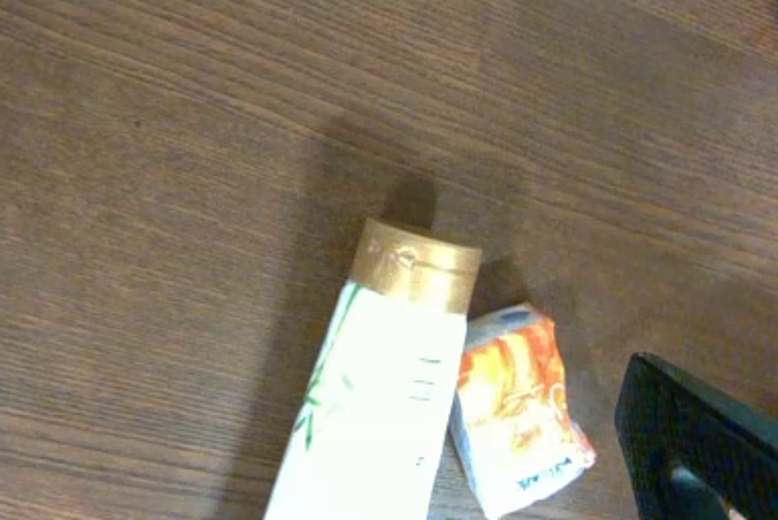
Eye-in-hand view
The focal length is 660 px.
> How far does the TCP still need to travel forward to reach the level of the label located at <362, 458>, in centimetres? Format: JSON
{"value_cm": 9.9}
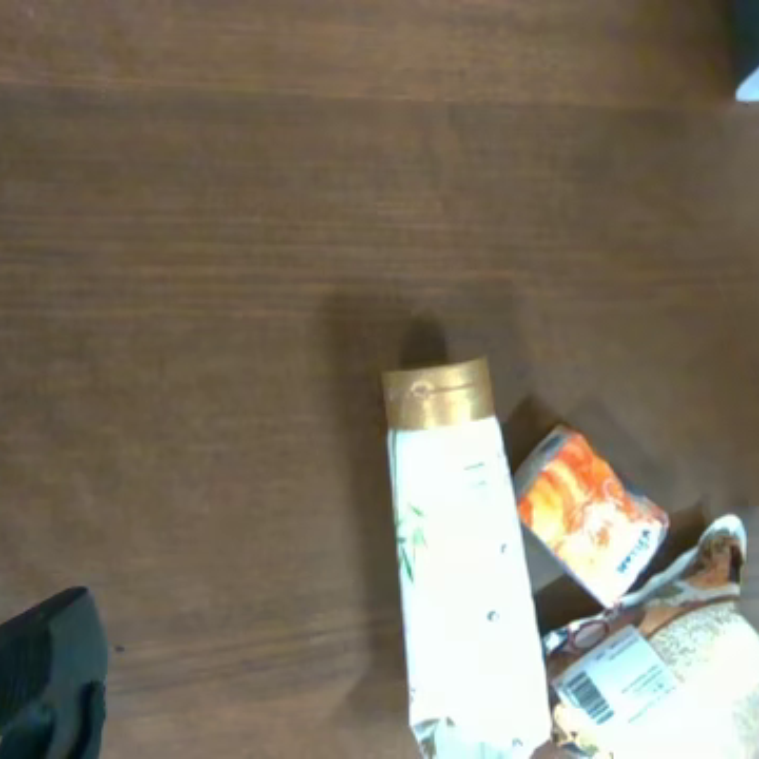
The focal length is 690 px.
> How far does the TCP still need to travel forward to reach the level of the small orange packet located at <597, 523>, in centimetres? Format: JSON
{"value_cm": 19.1}
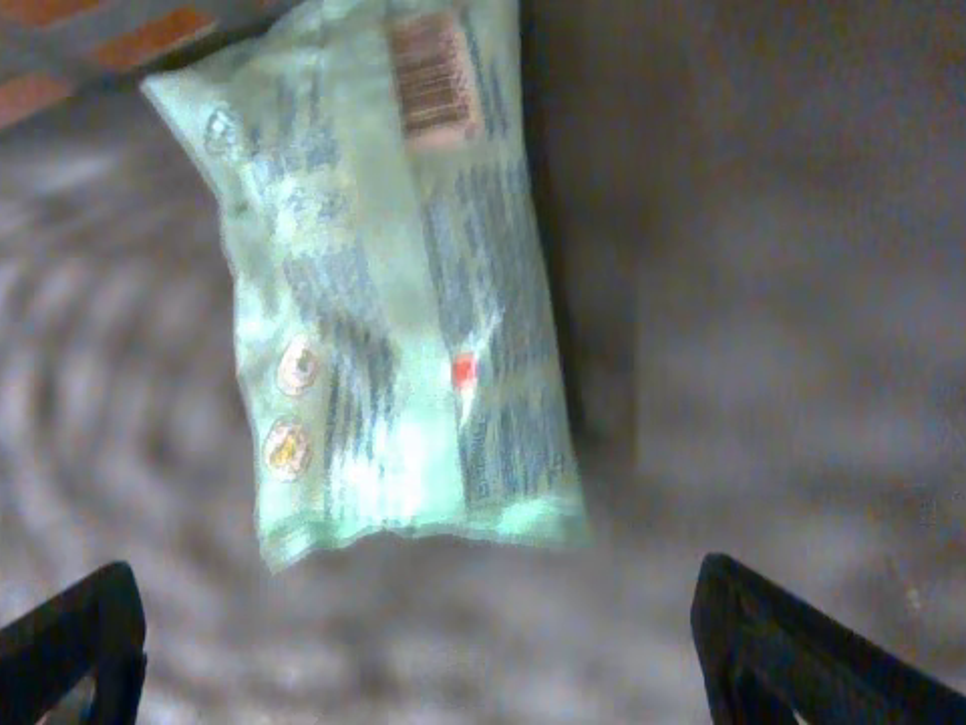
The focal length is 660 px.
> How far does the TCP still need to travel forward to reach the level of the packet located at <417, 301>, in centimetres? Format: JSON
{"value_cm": 5.6}
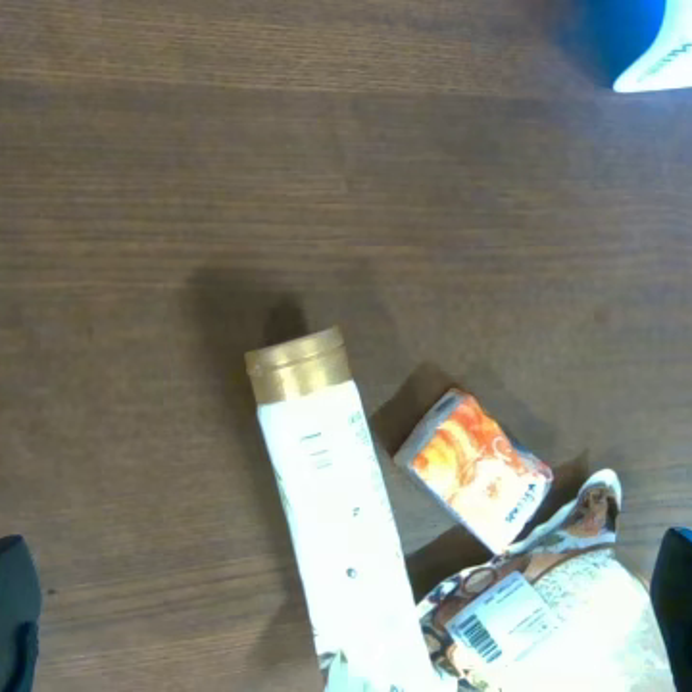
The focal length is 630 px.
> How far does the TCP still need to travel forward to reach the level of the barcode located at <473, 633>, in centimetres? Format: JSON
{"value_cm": 15.1}
